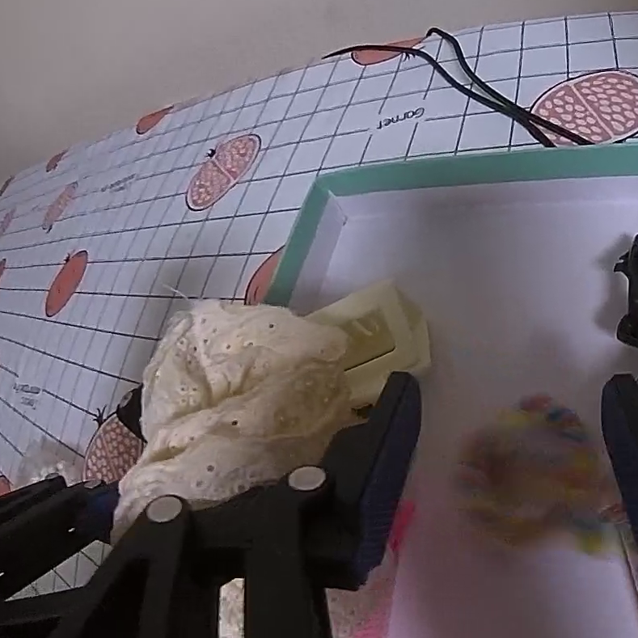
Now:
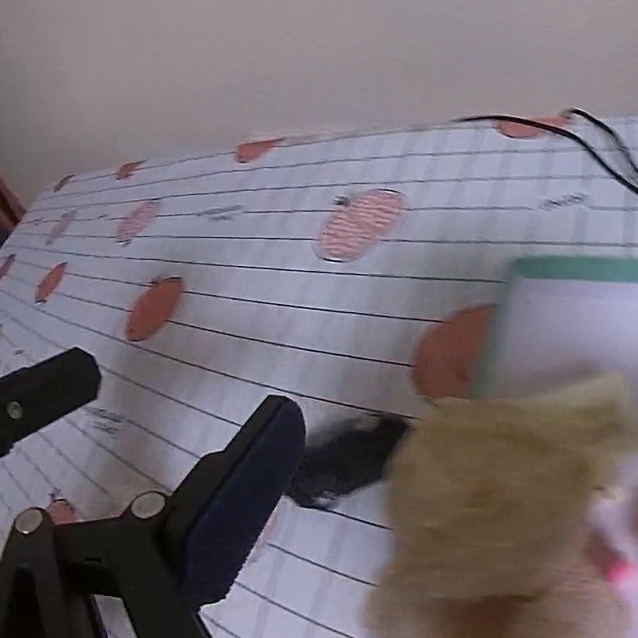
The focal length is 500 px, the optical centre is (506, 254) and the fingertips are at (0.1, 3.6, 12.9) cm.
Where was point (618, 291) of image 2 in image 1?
[428, 197]
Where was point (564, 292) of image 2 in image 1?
[376, 205]
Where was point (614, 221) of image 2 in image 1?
[448, 129]
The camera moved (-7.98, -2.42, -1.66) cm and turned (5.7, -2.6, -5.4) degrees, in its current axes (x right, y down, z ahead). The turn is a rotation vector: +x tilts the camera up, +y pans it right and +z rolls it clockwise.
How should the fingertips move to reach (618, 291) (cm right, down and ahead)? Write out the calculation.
Same point in image 1: (428, 197)
Lens distortion: small
Corrected for the turn = (428, 197) rotated by (-5.7, 2.6, 5.4) degrees = (455, 241)
Disparity in x = 455 - 618 = -163 px
Pixels from centre = 455 - 506 = -51 px
Depth = (focal length * move right - pixels from centre * move ahead) / disparity = (500 * (-7.98) - (-51) * (-1.66)) / (-163) = (-3990 - 84.66) / (-163) = -4074.66 / (-163) = 25.0 cm
Right of the camera = (x - centre x) * depth / focal length = (618 - 506) * 25.0 / 500 = 5.6 cm
Down from the camera = (y - centre y) * depth / focal length = (291 - 254) * 25.0 / 500 = 1.9 cm
From the fingertips = (right, down, depth) - fingertips = (5.6, 1.9, 25.0) - (0.1, 3.6, 12.9) = (5.5, -1.7, 12.1) cm
Would the fingertips close on that exact spot? no
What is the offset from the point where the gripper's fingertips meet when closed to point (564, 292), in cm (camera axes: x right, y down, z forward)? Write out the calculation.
Same point in image 1: (376, 205)
Lens distortion: small
Corrected for the turn = (376, 205) rotated by (-5.7, 2.6, 5.4) degrees = (403, 244)
Disparity in x = 403 - 564 = -161 px
Pixels from centre = 403 - 506 = -103 px
Depth = (focal length * move right - pixels from centre * move ahead) / disparity = (500 * (-7.98) - (-103) * (-1.66)) / (-161) = (-3990 - 170.98) / (-161) = -4160.98 / (-161) = 25.8 cm
Right of the camera = (x - centre x) * depth / focal length = (564 - 506) * 25.8 / 500 = 3.0 cm
Down from the camera = (y - centre y) * depth / focal length = (292 - 254) * 25.8 / 500 = 2.0 cm
From the fingertips = (right, down, depth) - fingertips = (3.0, 2.0, 25.8) - (0.1, 3.6, 12.9) = (2.9, -1.6, 12.9) cm
Would the fingertips close on that exact spot? no
